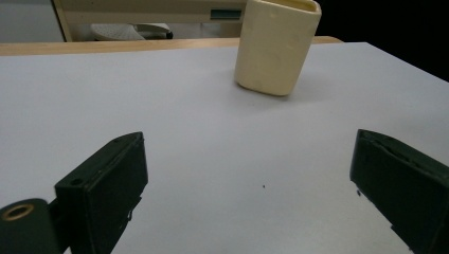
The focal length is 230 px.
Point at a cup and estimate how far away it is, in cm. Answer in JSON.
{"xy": [281, 21], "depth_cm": 24.2}
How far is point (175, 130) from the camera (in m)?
0.232
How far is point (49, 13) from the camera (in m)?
1.066
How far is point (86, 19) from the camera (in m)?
1.166
